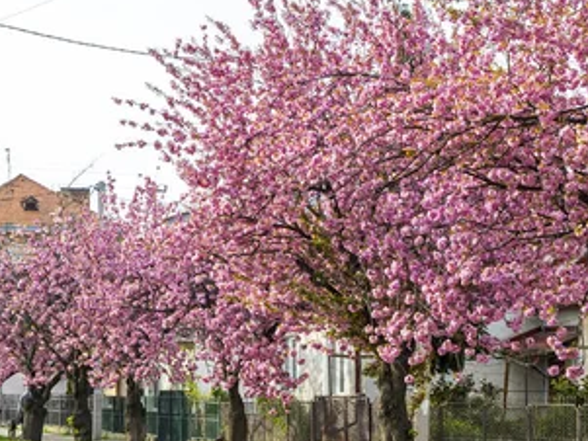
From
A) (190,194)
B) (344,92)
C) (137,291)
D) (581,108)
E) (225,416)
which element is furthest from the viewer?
(225,416)

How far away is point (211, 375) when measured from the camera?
31.2 meters

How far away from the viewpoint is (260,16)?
2549 centimetres

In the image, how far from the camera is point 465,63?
1587 cm

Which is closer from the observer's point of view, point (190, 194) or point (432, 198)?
point (432, 198)

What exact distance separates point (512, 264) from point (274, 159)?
5.39 m

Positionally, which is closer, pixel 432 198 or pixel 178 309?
pixel 432 198

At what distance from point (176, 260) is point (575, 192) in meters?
14.9

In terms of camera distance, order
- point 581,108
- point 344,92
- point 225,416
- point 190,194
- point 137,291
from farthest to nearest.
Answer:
point 225,416
point 137,291
point 190,194
point 344,92
point 581,108

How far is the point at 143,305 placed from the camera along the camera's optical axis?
34.1 metres

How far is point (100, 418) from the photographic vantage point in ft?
183

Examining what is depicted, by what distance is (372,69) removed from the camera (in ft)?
75.0

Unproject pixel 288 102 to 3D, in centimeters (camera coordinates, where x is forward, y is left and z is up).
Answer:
(2181, 8, 159)

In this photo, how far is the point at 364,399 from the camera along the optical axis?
119 feet

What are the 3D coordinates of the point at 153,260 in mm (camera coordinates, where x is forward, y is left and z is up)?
(33554, 2895, -825)

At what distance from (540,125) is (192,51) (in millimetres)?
12500

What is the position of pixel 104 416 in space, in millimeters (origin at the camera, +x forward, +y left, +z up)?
(59677, 6917, -7181)

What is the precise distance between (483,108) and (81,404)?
102ft

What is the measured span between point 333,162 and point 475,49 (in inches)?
106

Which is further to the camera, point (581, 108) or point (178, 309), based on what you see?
point (178, 309)

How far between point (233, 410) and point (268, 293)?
7792 mm

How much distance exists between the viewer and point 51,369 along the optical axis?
47102mm

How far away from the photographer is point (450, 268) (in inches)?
695
